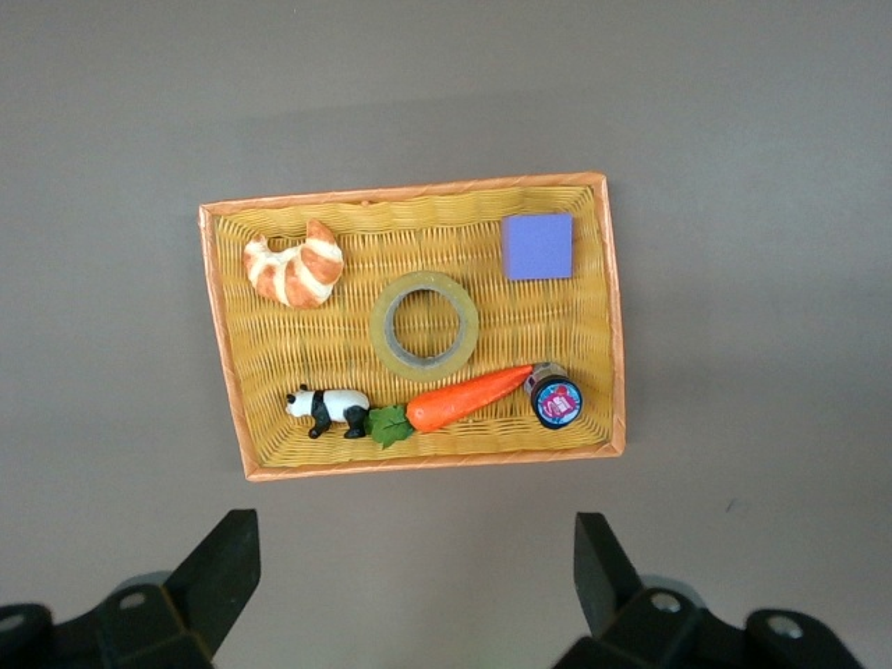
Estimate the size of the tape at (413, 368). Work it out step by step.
Physical size ≈ 11.0 cm
Opposite edges: (424, 272), (424, 381)
Size in pixels = 381 − 272 = 109 px
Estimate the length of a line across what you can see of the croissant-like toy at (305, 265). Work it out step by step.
Physical size ≈ 9.8 cm
Opposite edges: (250, 281), (342, 255)
Size in pixels = √((342 − 250)² + (281 − 255)²) = 96 px
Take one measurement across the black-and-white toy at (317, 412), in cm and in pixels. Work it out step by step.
Physical size ≈ 8.6 cm
Opposite edges: (286, 409), (365, 418)
Size in pixels = √((365 − 286)² + (418 − 409)²) = 80 px
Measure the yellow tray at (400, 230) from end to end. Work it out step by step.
Physical size ≈ 39.6 cm
Opposite edges: (218, 343), (619, 311)
Size in pixels = √((619 − 218)² + (343 − 311)²) = 402 px
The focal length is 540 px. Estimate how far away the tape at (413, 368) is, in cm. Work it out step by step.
Distance from the camera = focal length × physical size / size in pixels = 540 × 11.0 / 109 = 54.5 cm
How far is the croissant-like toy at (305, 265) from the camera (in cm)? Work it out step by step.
Distance from the camera = focal length × physical size / size in pixels = 540 × 9.8 / 96 = 55.1 cm
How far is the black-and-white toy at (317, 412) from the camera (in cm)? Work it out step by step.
Distance from the camera = focal length × physical size / size in pixels = 540 × 8.6 / 80 = 58.0 cm
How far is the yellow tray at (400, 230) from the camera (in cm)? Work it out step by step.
Distance from the camera = focal length × physical size / size in pixels = 540 × 39.6 / 402 = 53.2 cm
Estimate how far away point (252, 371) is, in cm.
56.9
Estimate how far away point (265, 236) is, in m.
0.567
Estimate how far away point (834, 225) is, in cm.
57.9
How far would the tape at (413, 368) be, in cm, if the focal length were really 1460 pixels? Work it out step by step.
Distance from the camera = focal length × physical size / size in pixels = 1460 × 11.0 / 109 = 147.3 cm
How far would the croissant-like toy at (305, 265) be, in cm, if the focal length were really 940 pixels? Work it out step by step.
Distance from the camera = focal length × physical size / size in pixels = 940 × 9.8 / 96 = 96.0 cm
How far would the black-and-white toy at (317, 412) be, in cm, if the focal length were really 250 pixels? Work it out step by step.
Distance from the camera = focal length × physical size / size in pixels = 250 × 8.6 / 80 = 26.9 cm
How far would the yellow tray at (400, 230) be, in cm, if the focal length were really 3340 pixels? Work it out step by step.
Distance from the camera = focal length × physical size / size in pixels = 3340 × 39.6 / 402 = 329.0 cm
